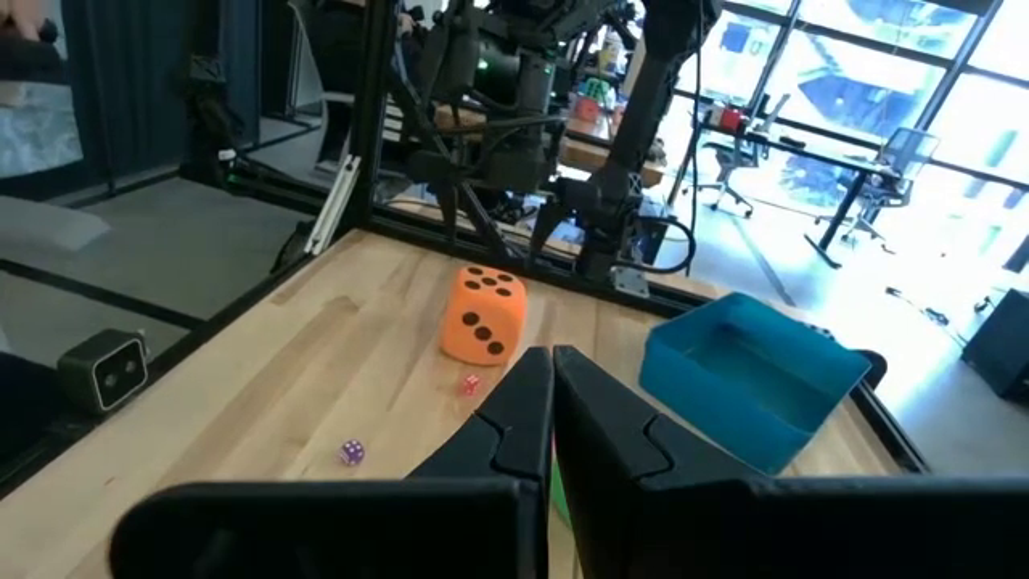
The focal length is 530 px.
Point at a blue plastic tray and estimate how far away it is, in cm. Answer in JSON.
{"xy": [745, 370], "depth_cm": 68.7}
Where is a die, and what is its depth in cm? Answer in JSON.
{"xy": [487, 304], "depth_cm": 52.3}
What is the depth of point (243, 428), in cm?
40.9
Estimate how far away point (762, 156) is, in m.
4.14
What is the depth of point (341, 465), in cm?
40.1
